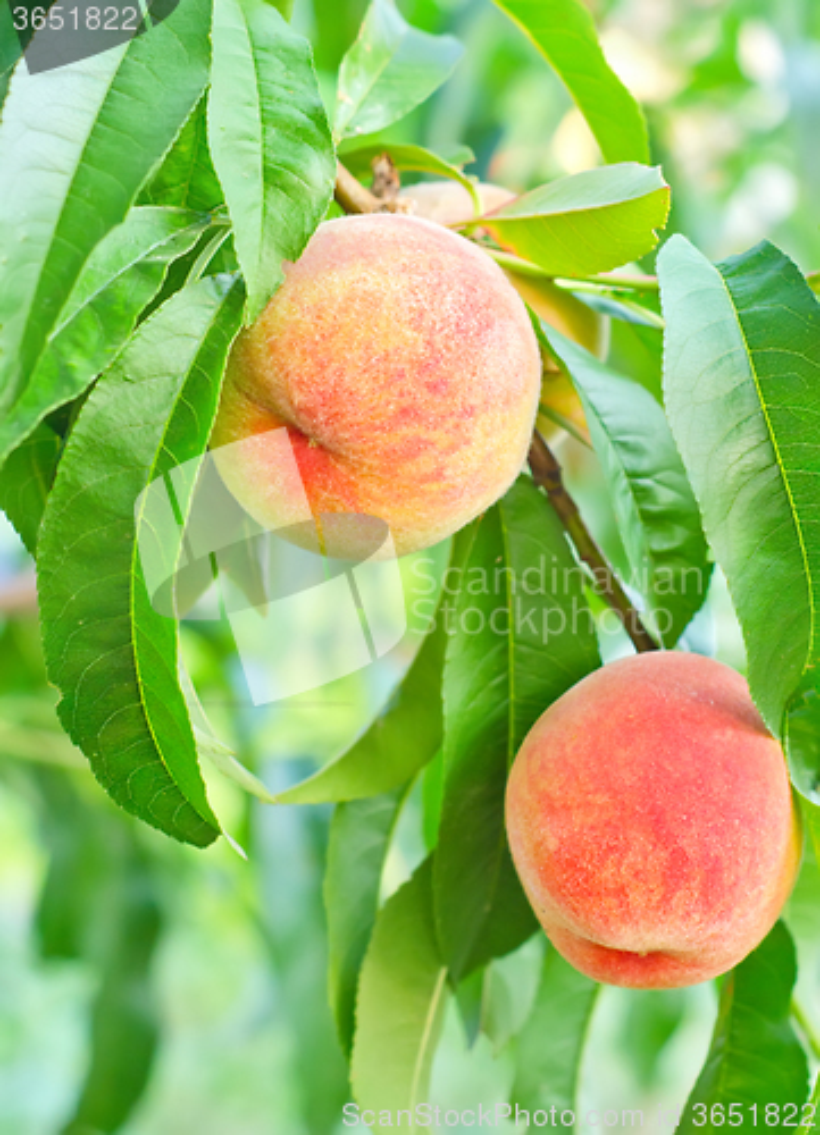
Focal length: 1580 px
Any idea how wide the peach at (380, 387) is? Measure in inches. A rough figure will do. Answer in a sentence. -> The peach at (380, 387) has a width of 3 inches.
